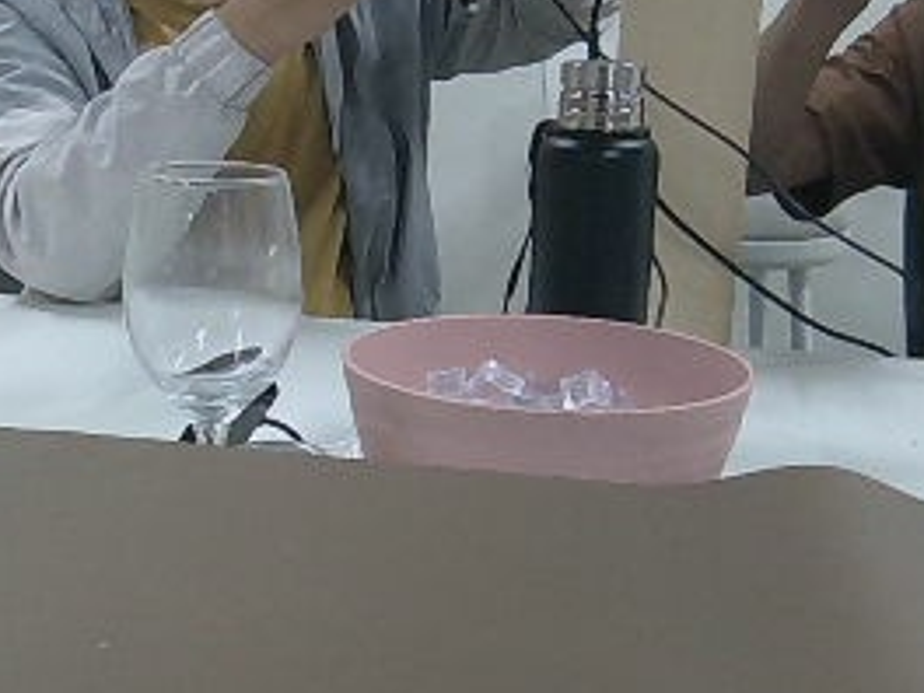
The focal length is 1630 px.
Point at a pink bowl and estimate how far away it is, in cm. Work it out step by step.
Location: (505, 439)
Edges: (349, 379), (744, 411)
Size in pixels = √((744 - 349)² + (411 - 379)²) = 396 px
True size ≈ 17.6 cm
Depth = focal length × true size / size in pixels = 1630 × 17.6 / 396 = 72.4 cm
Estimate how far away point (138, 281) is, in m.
0.669
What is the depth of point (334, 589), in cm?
47.7
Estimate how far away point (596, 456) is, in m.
0.701
